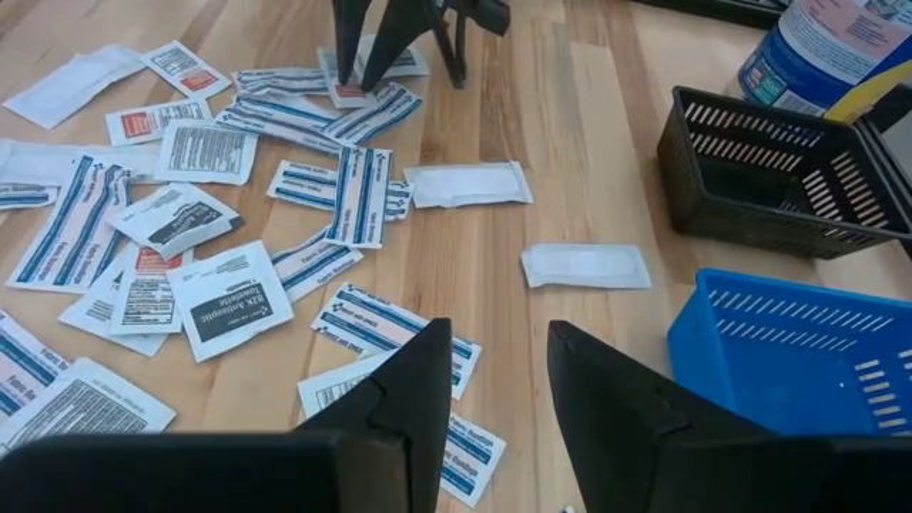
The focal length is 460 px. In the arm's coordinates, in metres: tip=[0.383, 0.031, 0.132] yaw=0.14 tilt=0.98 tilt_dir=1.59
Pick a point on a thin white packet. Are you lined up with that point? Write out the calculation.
Thin white packet: at (606, 265)
Where the gripper would land if lowered straight down: (428, 461)
Offset right in the picture ≈ 0.116 m
Offset up in the picture ≈ 0.127 m
Picture right, in the arm's axes = (cos(yaw), sin(yaw)) = (cos(0.14), sin(0.14)) = (0.990, 0.140)
Picture up, in the arm's axes = (-sin(yaw), cos(yaw)) = (-0.140, 0.990)
Move = offset right × picture right + offset up × picture up = 0.116 × (0.990, 0.140) + 0.127 × (-0.140, 0.990) = (0.097, 0.142) m
Goal = tip + move = (0.383, 0.031) + (0.097, 0.142) = (0.480, 0.173) m
Length of the move = √(0.097² + 0.142²) = 0.172 m
Lined up (within 0.02 m)? 0.172 ≥ 0.02, so no
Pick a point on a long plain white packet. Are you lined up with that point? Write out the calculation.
Long plain white packet: at (49, 101)
Where the gripper would land if lowered straight down: (428, 461)
Offset right in the picture ≈ -0.255 m
Offset up in the picture ≈ 0.204 m
Picture right, in the arm's axes = (cos(yaw), sin(yaw)) = (cos(0.14), sin(0.14)) = (0.990, 0.140)
Picture up, in the arm's axes = (-sin(yaw), cos(yaw)) = (-0.140, 0.990)
Move = offset right × picture right + offset up × picture up = -0.255 × (0.990, 0.140) + 0.204 × (-0.140, 0.990) = (-0.281, 0.166) m
Goal = tip + move = (0.383, 0.031) + (-0.281, 0.166) = (0.102, 0.197) m
Length of the move = √((-0.281)² + 0.166²) = 0.326 m
Lined up (within 0.02 m)? 0.326 ≥ 0.02, so no
